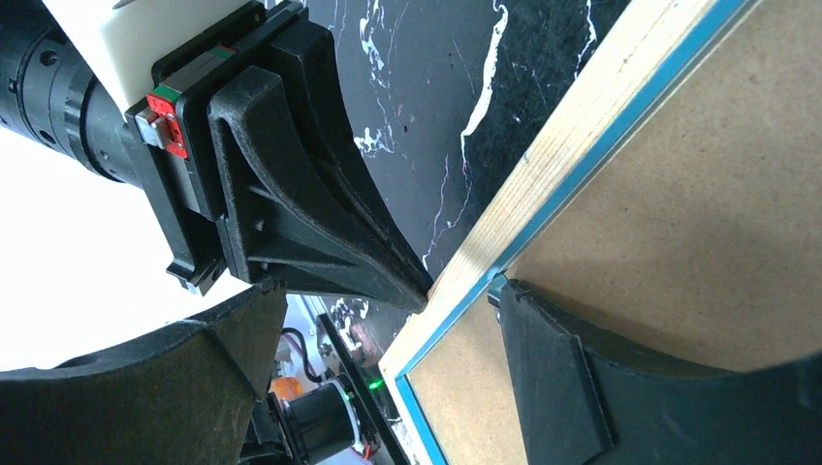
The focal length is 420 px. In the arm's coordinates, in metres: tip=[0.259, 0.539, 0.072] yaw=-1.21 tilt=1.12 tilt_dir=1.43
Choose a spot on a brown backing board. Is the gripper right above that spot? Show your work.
Brown backing board: at (678, 254)
Spot straight below the gripper: (459, 266)
Offset right in the image ≈ 0.068 m
Offset up in the image ≈ 0.031 m
Image right, in the arm's axes = (cos(yaw), sin(yaw)) = (cos(-1.21), sin(-1.21)) = (0.353, -0.936)
Image up, in the arm's axes = (-sin(yaw), cos(yaw)) = (0.936, 0.353)
Move = offset right × image right + offset up × image up = 0.068 × (0.353, -0.936) + 0.031 × (0.936, 0.353) = (0.053, -0.053) m
Goal = tip + move = (0.259, 0.539) + (0.053, -0.053) = (0.312, 0.486) m
Length of the move = √(0.053² + (-0.053)²) = 0.075 m
Lined up (within 0.02 m)? 0.075 ≥ 0.02, so no
